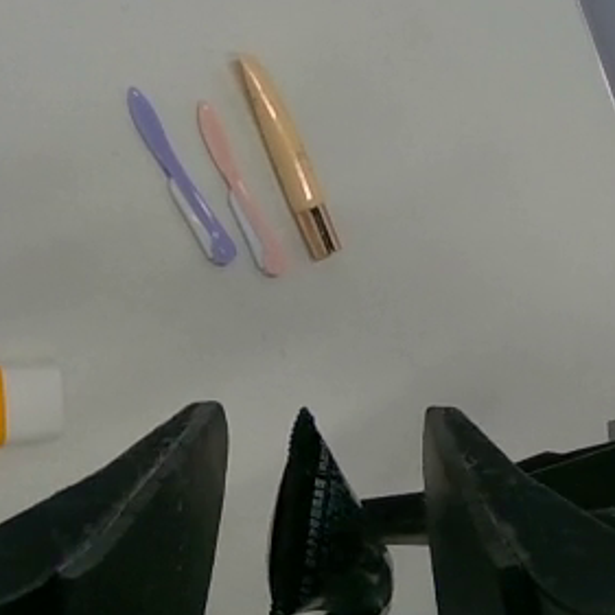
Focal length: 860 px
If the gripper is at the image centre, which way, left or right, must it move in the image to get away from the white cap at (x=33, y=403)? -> Right.
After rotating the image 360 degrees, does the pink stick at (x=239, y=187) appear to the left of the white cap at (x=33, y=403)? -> No.
